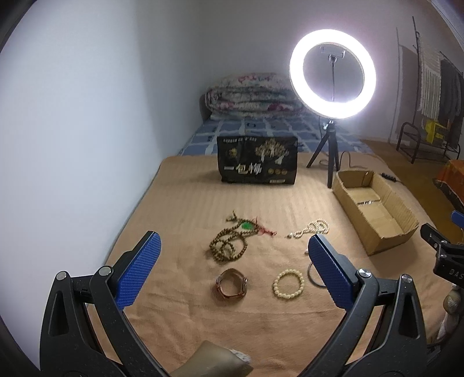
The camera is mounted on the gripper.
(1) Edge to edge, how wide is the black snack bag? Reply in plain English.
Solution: Edge to edge, the black snack bag spans 14 cm.
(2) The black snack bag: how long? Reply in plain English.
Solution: Taking its longest dimension, the black snack bag measures about 23 cm.
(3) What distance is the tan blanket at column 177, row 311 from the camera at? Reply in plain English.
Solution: Seen from the camera, the tan blanket lies at a depth of 25 cm.
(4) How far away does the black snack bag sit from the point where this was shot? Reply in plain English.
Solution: Along the camera's viewing axis, the black snack bag is 52 cm out.
